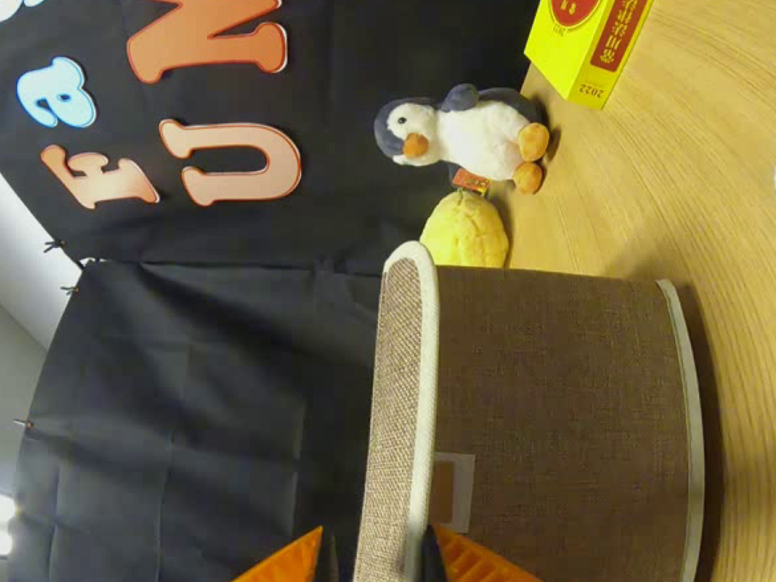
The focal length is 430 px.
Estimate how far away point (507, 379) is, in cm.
17.6
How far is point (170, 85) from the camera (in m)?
0.618
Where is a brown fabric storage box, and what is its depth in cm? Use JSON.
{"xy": [569, 440], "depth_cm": 16.6}
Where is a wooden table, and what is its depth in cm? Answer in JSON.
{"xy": [699, 188], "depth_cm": 21.0}
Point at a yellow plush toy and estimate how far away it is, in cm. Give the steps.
Position in the image: (463, 231)
Edges: (425, 226), (505, 230)
Span in pixels = sqrt((505 - 425)**2 + (230 - 226)**2) = 80 px
True span ~ 11.3 cm
Distance from the camera = focal length * true span / span in pixels = 430 * 11.3 / 80 = 60.7 cm
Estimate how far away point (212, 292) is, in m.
1.245
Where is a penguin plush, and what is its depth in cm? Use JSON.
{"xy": [463, 133], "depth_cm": 45.6}
